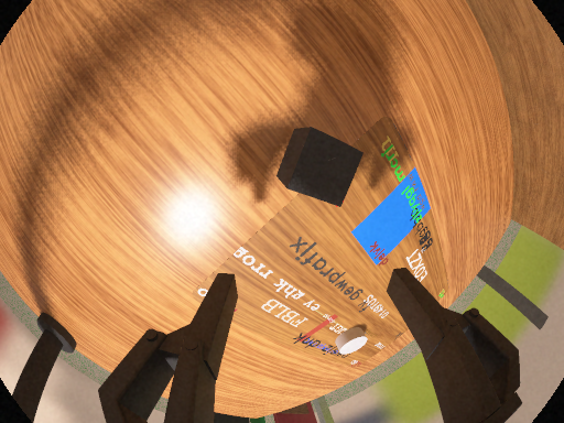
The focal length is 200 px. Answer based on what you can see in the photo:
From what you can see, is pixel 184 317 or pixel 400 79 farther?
pixel 184 317

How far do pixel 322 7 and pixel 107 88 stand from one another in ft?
0.582

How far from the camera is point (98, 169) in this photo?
0.113m

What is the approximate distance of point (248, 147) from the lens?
134mm

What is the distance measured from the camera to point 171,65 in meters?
0.101

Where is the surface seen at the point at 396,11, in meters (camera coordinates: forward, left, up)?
(0.105, -0.110, 0.193)

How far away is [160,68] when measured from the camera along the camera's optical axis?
100 mm

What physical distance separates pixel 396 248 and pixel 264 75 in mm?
208

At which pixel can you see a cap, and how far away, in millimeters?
(350,340), 221 millimeters

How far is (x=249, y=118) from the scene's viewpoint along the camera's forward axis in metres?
0.127

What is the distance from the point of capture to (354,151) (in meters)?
0.111

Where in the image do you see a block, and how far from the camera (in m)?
(318, 165), 0.110 m

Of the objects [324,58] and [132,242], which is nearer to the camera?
[324,58]

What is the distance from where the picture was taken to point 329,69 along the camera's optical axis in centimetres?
12.3

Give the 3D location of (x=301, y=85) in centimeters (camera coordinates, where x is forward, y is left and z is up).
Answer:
(12.4, -1.4, 8.9)

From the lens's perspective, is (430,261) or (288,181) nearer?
(288,181)

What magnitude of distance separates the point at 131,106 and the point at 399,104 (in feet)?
0.706

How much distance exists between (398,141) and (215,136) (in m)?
0.151

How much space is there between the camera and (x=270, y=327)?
20.3 centimetres
